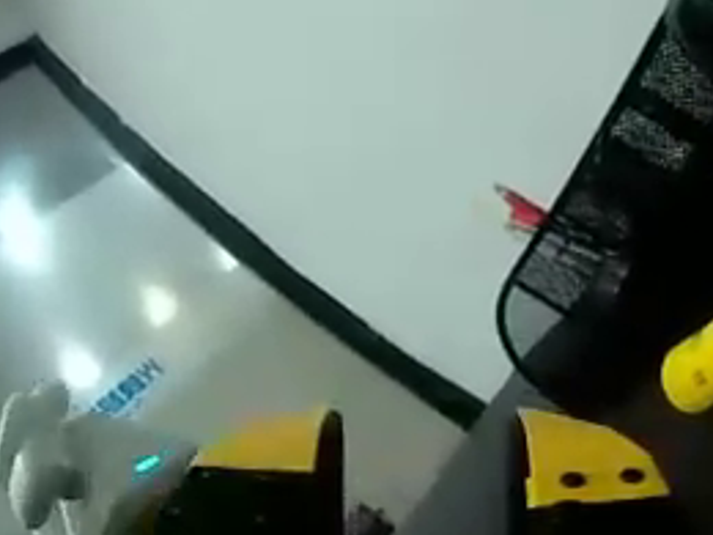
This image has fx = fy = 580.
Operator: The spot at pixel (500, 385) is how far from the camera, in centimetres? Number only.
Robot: 104.2
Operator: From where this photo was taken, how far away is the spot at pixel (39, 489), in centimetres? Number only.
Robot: 17.0
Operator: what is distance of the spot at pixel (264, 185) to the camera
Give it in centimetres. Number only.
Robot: 110.9
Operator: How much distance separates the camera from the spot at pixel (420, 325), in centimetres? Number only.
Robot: 107.2
